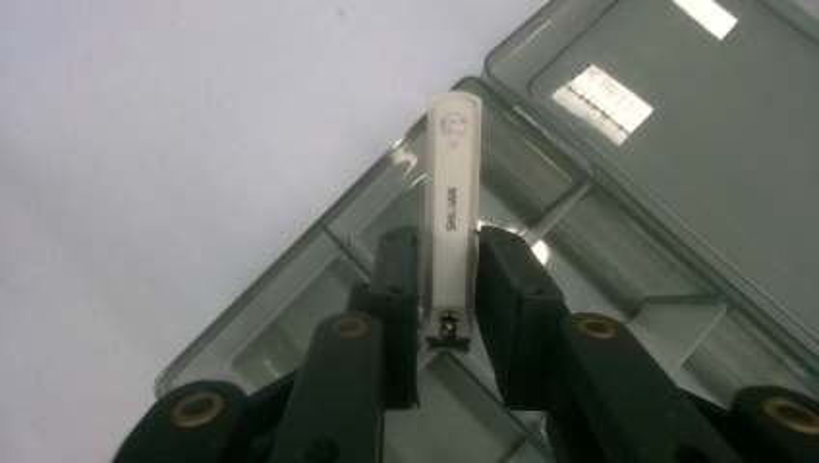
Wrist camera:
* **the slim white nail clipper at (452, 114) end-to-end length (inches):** 2.1
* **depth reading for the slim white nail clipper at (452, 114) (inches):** 3.3
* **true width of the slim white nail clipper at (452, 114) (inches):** 0.4
